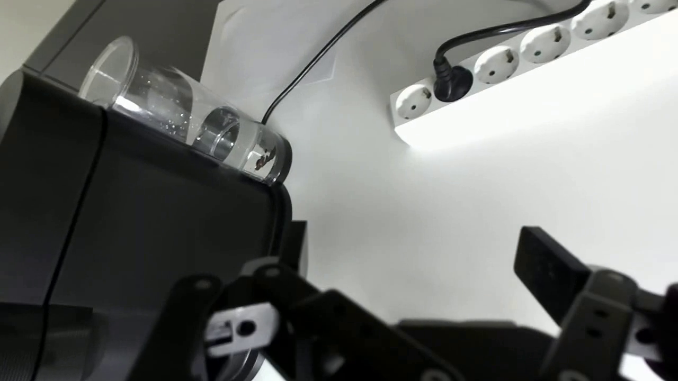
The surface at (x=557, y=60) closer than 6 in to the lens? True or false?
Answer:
False
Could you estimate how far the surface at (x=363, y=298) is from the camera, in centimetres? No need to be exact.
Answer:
41
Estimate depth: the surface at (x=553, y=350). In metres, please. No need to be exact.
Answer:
0.08
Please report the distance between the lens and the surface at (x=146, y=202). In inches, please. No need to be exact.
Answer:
15
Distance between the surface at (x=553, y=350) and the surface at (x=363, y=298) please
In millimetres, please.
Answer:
348
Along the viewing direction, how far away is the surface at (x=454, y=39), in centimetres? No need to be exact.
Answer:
35
